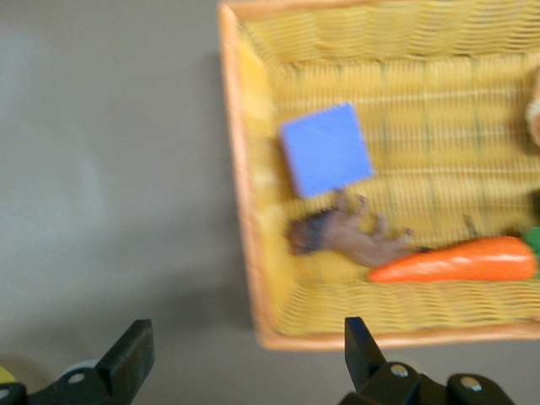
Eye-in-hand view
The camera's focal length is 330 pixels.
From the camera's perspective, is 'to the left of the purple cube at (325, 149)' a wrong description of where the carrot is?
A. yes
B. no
A.
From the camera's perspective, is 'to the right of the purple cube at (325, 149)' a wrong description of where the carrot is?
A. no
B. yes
A.
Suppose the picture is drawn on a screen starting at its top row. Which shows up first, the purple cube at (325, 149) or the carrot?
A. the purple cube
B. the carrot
A.
